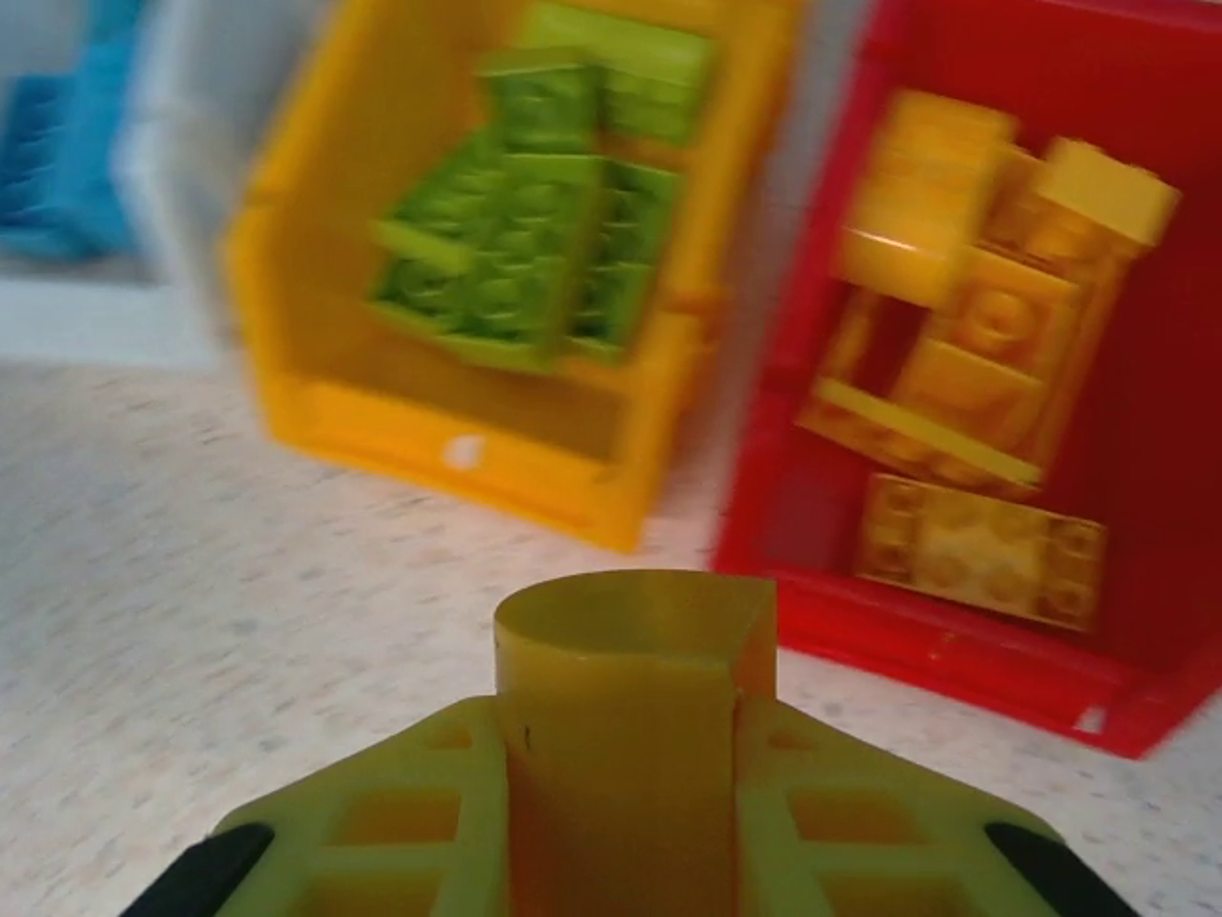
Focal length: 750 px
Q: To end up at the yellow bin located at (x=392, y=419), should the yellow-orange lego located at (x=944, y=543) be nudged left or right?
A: Left
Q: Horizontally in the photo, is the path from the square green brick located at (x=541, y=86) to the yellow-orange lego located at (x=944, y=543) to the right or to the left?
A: Right
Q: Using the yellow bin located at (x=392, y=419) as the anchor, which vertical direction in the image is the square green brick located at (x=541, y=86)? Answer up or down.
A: Up
